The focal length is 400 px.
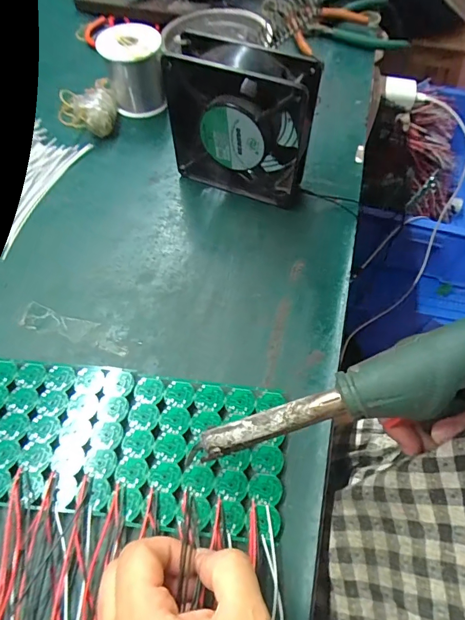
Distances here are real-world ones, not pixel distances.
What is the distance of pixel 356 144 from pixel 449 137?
81.4 centimetres

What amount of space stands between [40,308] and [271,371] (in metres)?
0.196

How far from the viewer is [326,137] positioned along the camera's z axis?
17.08 inches

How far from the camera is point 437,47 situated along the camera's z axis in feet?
3.583

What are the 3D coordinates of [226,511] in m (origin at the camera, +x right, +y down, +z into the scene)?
(-0.004, 0.126, 0.250)

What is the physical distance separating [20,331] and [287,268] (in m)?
0.227

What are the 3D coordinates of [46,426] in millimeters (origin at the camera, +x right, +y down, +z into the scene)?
(-127, 80, 274)

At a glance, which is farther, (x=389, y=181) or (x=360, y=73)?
(x=389, y=181)

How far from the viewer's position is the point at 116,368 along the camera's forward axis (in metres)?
0.297

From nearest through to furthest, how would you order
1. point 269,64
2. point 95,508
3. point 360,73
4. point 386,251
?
1. point 95,508
2. point 269,64
3. point 360,73
4. point 386,251

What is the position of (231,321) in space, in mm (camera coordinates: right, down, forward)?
(-1, 9, 326)

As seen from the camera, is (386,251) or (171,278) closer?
(171,278)

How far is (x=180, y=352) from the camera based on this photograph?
1.021 feet

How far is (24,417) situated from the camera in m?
0.277

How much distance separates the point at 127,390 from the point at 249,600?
0.498 ft

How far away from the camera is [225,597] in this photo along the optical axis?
0.622ft

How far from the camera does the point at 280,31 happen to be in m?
0.522

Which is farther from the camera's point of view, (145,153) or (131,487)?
(145,153)

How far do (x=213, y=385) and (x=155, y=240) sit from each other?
15.3cm

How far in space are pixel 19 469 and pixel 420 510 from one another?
251mm

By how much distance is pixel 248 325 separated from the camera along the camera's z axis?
0.323 m

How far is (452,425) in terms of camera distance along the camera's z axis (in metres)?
0.228

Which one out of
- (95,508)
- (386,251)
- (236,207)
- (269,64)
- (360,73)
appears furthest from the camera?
(386,251)
